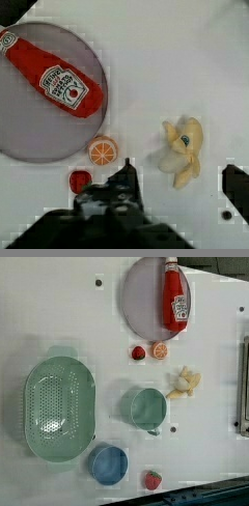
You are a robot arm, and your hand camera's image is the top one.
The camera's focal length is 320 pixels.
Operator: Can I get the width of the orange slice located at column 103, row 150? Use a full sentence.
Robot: The physical width of the orange slice located at column 103, row 150 comes out to 5.0 centimetres.
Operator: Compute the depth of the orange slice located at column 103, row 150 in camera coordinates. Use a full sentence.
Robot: Along the camera's viewing axis, the orange slice located at column 103, row 150 is 54.4 centimetres out.
